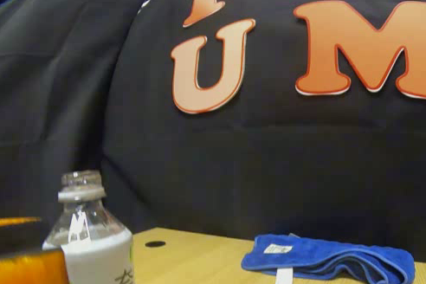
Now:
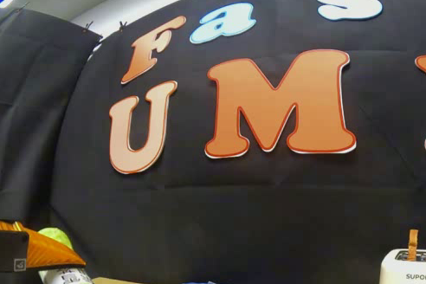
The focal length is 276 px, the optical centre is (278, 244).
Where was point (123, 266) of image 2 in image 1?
[187, 214]
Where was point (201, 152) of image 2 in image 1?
[290, 89]
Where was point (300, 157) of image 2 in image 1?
[410, 101]
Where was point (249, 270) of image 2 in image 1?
[343, 224]
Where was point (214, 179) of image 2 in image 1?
[305, 120]
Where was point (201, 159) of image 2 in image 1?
[289, 98]
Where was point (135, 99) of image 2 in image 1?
[203, 38]
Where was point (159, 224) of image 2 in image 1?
[236, 169]
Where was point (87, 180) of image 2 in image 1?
[145, 124]
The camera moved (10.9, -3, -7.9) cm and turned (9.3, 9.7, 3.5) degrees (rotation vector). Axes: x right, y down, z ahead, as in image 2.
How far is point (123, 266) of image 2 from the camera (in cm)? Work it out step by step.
In image 1: (187, 214)
Lens distortion: too large to triangulate
Depth by eye ~ 77.6 cm
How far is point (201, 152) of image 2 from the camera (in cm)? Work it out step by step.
In image 1: (290, 89)
Lens distortion: too large to triangulate
Depth by eye ~ 64.5 cm
